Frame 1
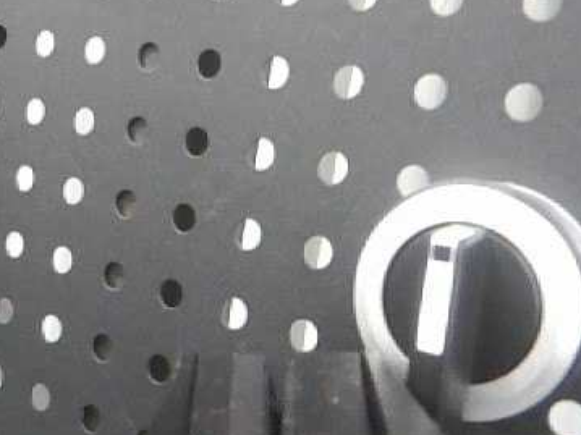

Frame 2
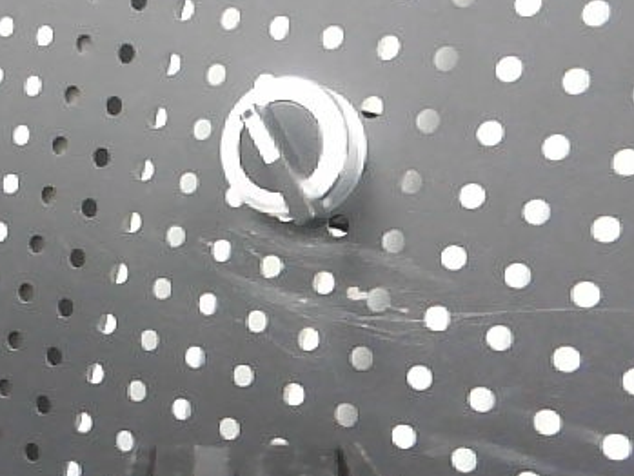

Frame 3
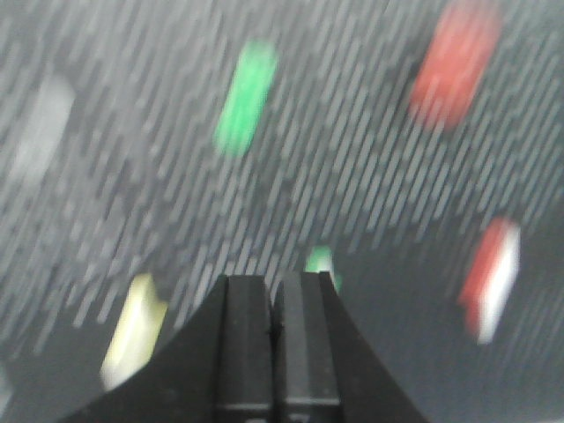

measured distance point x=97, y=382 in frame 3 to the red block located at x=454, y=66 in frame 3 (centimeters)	31.0
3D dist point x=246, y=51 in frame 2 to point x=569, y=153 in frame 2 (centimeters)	8.9
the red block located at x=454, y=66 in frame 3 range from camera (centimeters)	26.6
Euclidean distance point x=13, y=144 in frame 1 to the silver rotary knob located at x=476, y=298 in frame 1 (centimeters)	11.5
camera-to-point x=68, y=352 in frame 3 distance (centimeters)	29.0
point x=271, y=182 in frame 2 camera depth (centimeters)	22.5
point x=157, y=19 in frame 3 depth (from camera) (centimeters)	24.6
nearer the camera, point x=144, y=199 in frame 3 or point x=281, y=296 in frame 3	point x=281, y=296 in frame 3
